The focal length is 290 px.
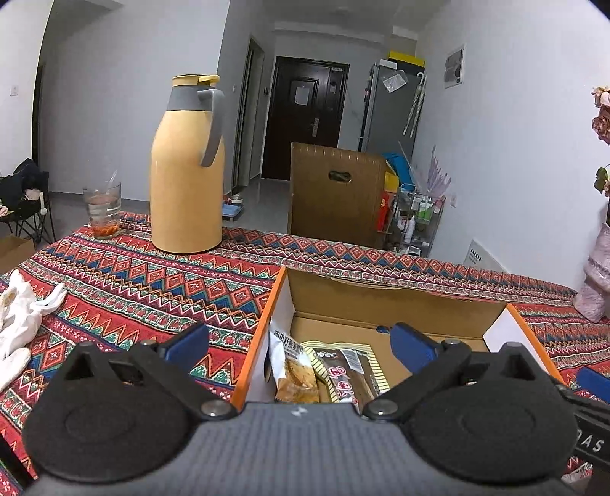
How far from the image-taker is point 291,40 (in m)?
3.65

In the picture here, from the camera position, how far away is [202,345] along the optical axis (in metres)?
0.12

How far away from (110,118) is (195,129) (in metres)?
3.01

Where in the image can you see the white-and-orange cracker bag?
[291,366]

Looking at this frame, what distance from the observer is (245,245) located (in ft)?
1.78

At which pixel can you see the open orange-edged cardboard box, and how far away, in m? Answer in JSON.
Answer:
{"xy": [263, 323], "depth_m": 0.241}

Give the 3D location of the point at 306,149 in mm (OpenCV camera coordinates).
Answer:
(22, -399, 1032)

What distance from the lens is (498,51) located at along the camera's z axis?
102.2cm

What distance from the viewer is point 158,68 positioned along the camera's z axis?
2108mm

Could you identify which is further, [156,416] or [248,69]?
[248,69]

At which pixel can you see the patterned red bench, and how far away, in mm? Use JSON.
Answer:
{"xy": [153, 282], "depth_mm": 382}

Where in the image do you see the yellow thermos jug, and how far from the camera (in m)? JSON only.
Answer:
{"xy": [187, 171], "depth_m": 0.418}

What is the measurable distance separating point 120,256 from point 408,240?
1929mm

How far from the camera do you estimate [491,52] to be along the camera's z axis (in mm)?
1099

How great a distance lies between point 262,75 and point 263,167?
62.66 inches

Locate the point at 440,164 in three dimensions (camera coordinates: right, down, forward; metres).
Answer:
(1.096, -0.714, 1.975)

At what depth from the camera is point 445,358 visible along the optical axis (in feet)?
0.27

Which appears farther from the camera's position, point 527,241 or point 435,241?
point 435,241

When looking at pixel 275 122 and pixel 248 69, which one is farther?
pixel 275 122

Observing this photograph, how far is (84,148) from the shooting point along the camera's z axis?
8.149 feet

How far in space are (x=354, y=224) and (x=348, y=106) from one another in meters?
3.79
